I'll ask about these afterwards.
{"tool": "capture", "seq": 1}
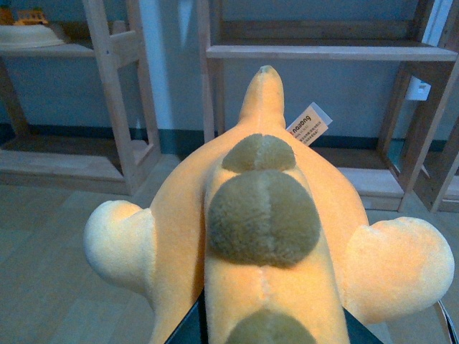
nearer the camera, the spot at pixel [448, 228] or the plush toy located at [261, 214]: The plush toy located at [261, 214]
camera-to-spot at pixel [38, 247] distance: 79.7 cm
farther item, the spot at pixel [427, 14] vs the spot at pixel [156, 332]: The spot at pixel [427, 14]
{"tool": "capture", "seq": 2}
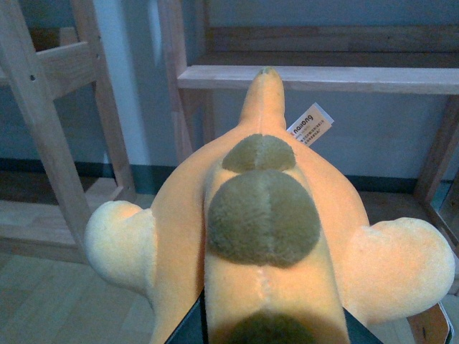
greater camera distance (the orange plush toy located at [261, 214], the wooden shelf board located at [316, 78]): The wooden shelf board
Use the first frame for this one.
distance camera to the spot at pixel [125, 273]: 13.0 cm
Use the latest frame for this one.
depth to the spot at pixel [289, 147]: 8.2 cm
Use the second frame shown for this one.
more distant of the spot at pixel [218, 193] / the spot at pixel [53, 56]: The spot at pixel [53, 56]
